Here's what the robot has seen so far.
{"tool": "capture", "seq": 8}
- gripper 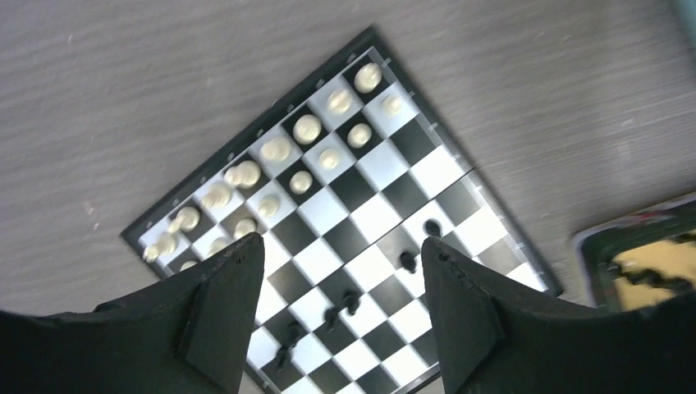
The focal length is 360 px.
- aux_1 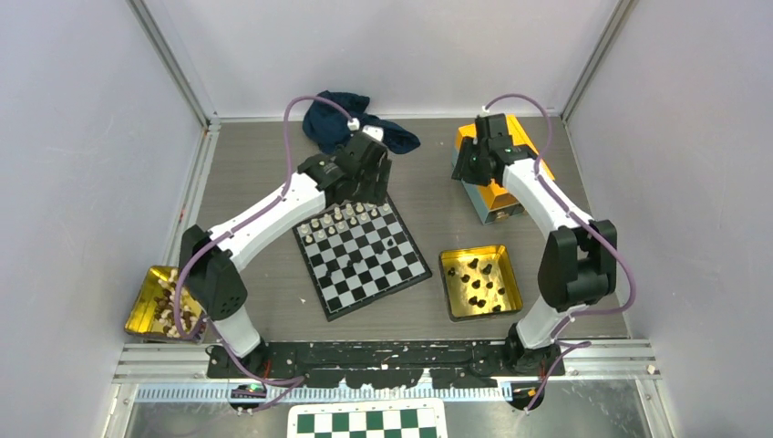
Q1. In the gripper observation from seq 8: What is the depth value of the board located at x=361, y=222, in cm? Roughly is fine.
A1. 30 centimetres.

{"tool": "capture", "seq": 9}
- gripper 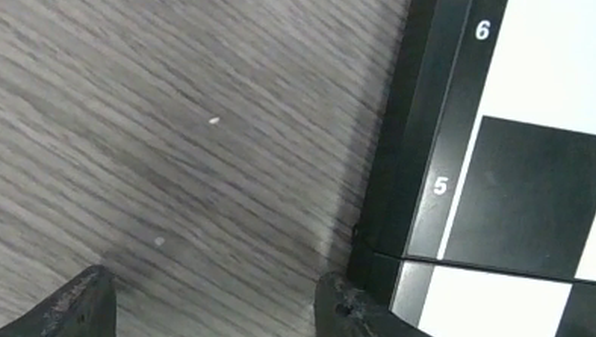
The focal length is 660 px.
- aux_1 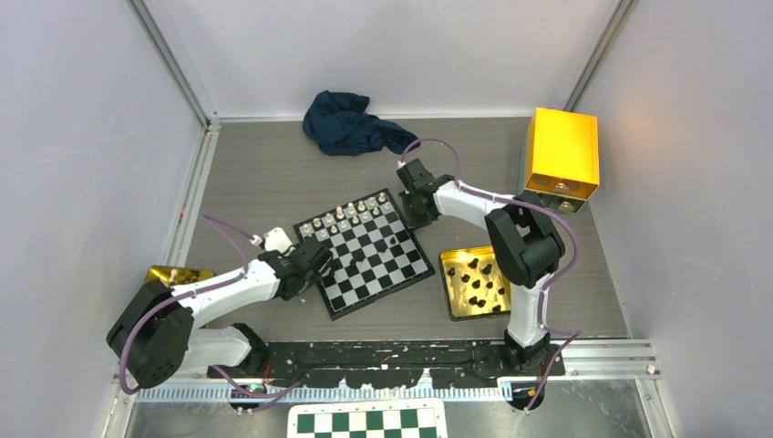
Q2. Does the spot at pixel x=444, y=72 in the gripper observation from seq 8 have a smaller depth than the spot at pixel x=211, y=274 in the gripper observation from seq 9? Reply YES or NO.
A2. NO.

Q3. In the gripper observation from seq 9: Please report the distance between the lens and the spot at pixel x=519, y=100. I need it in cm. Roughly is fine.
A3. 14 centimetres.

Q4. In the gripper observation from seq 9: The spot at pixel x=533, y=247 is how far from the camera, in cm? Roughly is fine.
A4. 15 centimetres.

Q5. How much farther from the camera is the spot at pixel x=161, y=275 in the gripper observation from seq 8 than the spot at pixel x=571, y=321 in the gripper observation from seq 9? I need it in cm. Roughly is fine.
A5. 17 centimetres.

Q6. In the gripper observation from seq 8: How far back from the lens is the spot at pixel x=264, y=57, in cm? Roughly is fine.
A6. 30 centimetres.

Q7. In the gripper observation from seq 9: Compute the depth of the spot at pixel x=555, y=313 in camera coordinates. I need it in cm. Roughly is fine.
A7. 15 centimetres.

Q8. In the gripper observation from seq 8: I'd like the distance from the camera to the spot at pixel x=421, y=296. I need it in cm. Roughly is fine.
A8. 31 centimetres.

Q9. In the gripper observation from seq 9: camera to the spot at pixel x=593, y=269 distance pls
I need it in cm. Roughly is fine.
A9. 15 centimetres.

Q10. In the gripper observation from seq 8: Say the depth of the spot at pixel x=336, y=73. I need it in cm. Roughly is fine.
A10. 28 centimetres.

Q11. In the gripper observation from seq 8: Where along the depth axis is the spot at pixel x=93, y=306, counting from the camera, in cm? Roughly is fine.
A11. 34 centimetres.

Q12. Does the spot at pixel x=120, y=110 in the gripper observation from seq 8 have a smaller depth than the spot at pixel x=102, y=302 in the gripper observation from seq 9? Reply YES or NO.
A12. NO.

